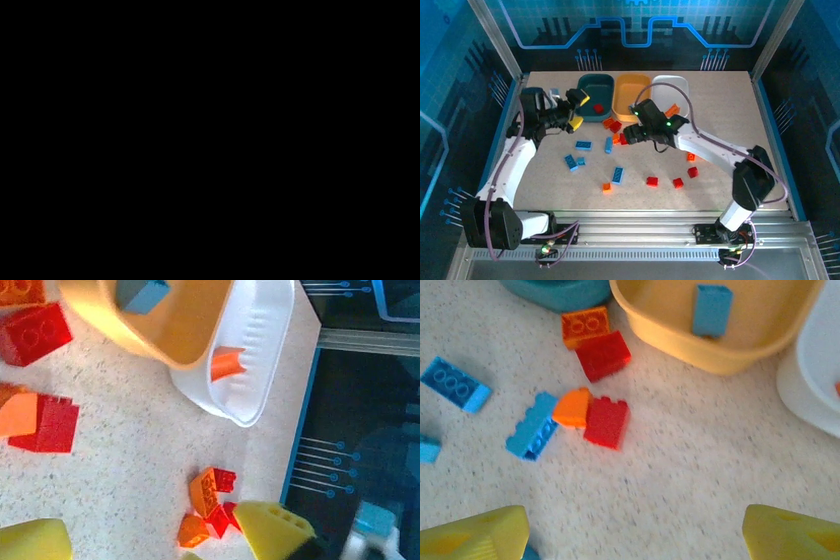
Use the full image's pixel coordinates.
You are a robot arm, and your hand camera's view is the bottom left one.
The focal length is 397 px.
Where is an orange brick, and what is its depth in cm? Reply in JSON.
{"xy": [227, 363], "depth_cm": 51.9}
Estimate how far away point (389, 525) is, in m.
0.247
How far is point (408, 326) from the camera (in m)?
0.859
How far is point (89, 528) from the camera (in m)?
0.377
